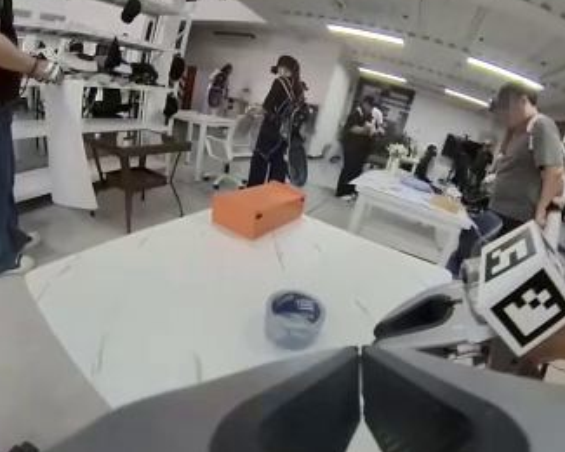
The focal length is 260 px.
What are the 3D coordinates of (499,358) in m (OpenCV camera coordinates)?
(0.177, 0.118, 0.160)

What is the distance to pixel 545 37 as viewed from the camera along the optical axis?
1.687 metres

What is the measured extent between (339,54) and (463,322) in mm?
5443

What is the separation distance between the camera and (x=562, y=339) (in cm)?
14.0

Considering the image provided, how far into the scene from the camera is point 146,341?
0.350 metres

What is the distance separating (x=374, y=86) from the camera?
4489 mm

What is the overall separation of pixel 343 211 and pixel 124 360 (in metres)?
2.995

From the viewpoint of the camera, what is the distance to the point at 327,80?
462.9 cm

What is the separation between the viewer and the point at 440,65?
3.711 metres

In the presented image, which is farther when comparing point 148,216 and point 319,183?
point 319,183

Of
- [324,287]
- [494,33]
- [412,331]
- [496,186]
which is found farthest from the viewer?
[494,33]

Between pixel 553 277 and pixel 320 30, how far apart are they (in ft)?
18.356

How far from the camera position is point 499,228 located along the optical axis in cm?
113.8

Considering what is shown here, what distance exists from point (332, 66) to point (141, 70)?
3468 millimetres

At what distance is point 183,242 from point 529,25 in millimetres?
3930

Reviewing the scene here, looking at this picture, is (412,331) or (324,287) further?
(324,287)

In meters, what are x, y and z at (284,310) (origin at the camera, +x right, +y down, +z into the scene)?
(0.000, 0.144, 0.443)

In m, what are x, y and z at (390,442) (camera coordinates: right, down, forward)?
(0.037, 0.086, 0.080)

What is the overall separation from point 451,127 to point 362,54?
2.277 metres

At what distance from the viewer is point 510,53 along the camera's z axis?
98.27 inches

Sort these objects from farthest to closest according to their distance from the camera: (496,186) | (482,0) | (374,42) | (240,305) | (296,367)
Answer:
(374,42) → (482,0) → (496,186) → (240,305) → (296,367)

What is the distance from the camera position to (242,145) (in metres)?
3.062

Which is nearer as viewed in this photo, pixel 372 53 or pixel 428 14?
pixel 428 14
